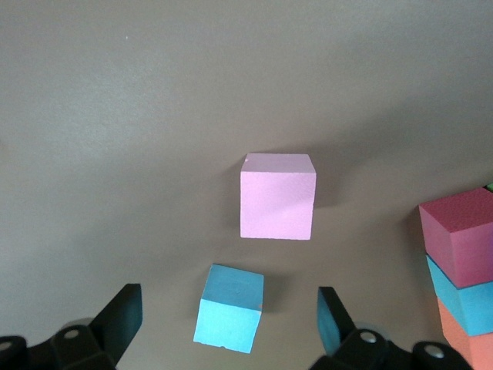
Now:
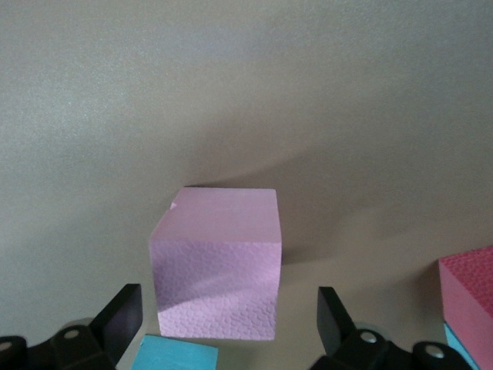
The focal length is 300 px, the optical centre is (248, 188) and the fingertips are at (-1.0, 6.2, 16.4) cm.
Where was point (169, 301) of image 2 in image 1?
[248, 212]
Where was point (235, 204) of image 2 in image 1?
[285, 160]
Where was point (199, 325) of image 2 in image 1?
[264, 228]
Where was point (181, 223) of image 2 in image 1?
[256, 166]
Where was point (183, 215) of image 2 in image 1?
[256, 163]
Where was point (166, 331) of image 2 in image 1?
[244, 233]
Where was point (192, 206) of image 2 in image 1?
[260, 160]
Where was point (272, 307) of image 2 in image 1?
[309, 214]
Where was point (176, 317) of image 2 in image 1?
[251, 222]
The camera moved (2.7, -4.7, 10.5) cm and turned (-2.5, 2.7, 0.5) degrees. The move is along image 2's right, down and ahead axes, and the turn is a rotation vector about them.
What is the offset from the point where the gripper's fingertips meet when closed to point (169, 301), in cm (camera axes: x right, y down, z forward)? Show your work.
In image 1: (248, 212)
Lens distortion: small
Without the rotation = (248, 212) rotated by (2.5, -2.7, -0.5) degrees = (234, 199)
Disparity in y = 199 - 301 = -102 px
Pixels from centre = 199 - 188 = 11 px
Depth = (focal length × move down - pixels from centre × move ahead) / disparity = (300 × (-4.7) - 11 × 10.5) / (-102) = (-1410 - 115.5) / (-102) = -1525.5 / (-102) = 15.0 cm
Right of the camera = (x - centre x) × depth / focal length = (169 - 248) × 15.0 / 300 = -4.0 cm
Down from the camera = (y - centre y) × depth / focal length = (301 - 188) × 15.0 / 300 = 5.7 cm
Offset = (right, down, depth) - fingertips = (-4.0, 5.7, 15.0) - (-1.0, 6.2, 16.4) = (-3.0, -0.5, -1.4) cm
Would closing now pinch that exact spot? maybe
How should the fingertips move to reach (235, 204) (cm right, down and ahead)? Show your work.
In image 1: (285, 160)
Lens distortion: small
Without the rotation = (285, 160) rotated by (2.5, -2.7, -0.5) degrees = (271, 147)
Disparity in y = 147 - 204 = -57 px
Pixels from centre = 147 - 188 = -41 px
Depth = (focal length × move down - pixels from centre × move ahead) / disparity = (300 × (-4.7) - (-41) × 10.5) / (-57) = (-1410 - (-430.5)) / (-57) = -979.5 / (-57) = 17.2 cm
Right of the camera = (x - centre x) × depth / focal length = (235 - 248) × 17.2 / 300 = -0.7 cm
Down from the camera = (y - centre y) × depth / focal length = (204 - 188) × 17.2 / 300 = 0.9 cm
Offset = (right, down, depth) - fingertips = (-0.7, 0.9, 17.2) - (-1.0, 6.2, 16.4) = (0.3, -5.3, 0.8) cm
Would closing now pinch that exact spot? no
